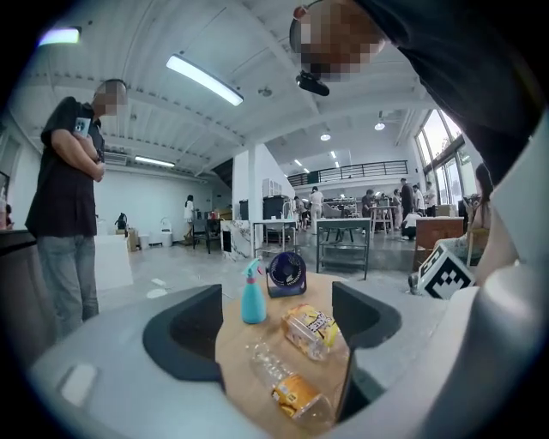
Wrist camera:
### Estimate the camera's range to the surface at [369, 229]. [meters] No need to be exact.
The depth is 1.37 meters.

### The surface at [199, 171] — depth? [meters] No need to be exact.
4.04 meters or so.

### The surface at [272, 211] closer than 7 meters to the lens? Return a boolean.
true

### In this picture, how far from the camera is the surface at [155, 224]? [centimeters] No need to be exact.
Depth: 343 centimeters.

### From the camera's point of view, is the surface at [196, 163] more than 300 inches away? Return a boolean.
false

